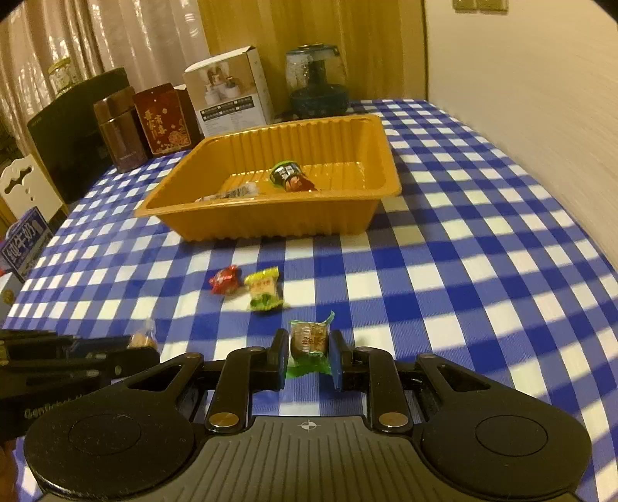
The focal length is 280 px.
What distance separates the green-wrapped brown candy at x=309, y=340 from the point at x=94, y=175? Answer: 39.2 inches.
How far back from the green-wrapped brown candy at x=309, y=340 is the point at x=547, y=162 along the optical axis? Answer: 5.8 inches.
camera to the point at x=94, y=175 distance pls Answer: 28.9 inches.
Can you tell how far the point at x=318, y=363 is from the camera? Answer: 5.1 inches.
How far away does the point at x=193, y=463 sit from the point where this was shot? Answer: 1.7 inches.
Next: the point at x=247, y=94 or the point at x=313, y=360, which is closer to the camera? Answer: The point at x=313, y=360.
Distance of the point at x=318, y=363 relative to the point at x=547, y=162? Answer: 16.0 inches.
